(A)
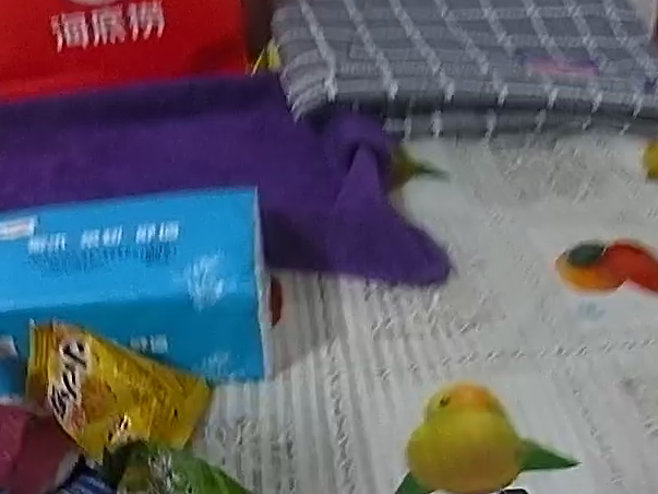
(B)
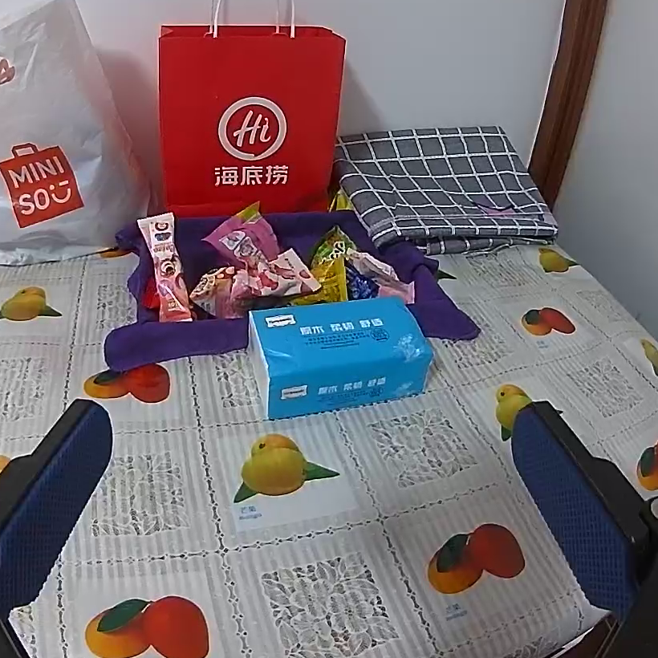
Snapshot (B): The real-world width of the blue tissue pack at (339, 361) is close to 99 millimetres.
